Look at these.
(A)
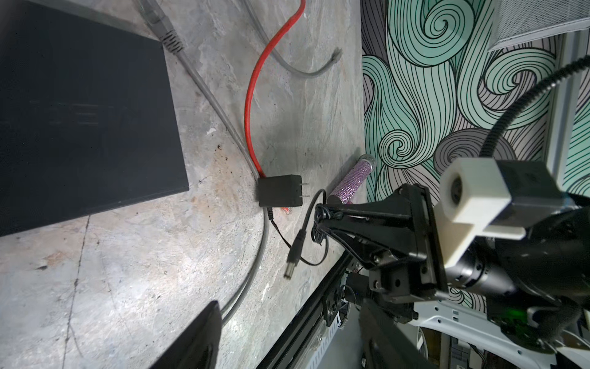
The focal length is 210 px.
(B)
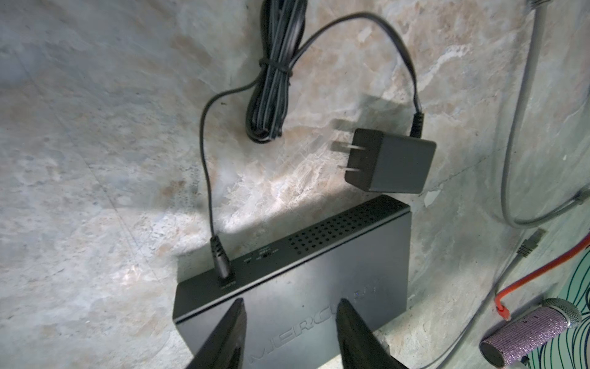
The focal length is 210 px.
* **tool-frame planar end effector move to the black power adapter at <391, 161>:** 0.06m right; 0.05m up
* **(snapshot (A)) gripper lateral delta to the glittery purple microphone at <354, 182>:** 0.15m right
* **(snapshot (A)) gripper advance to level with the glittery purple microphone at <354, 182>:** 0.35m
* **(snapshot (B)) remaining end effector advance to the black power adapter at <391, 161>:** 0.06m
